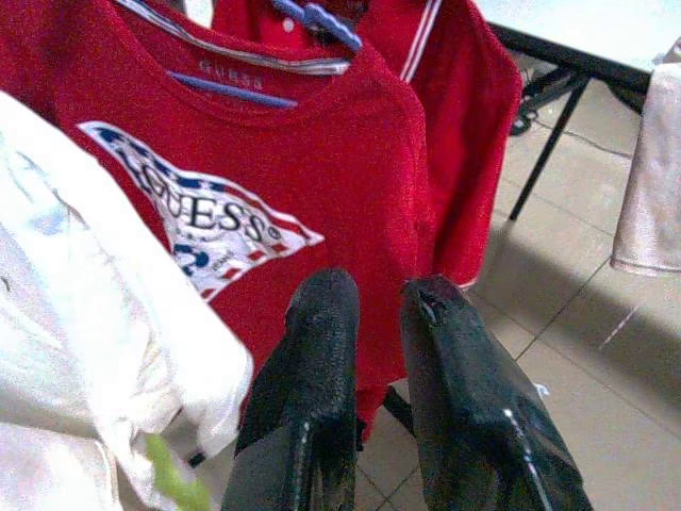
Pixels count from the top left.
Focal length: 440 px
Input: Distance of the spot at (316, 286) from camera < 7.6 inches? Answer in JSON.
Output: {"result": true}
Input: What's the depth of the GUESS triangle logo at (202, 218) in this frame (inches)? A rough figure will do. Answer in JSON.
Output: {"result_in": 15}
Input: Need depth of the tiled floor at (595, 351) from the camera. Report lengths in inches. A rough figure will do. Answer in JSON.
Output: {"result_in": 40}
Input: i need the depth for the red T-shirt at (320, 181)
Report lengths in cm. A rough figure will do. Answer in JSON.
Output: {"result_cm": 30}
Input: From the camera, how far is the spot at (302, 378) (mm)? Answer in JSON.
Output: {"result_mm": 63}
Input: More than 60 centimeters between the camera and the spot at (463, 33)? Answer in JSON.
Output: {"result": false}
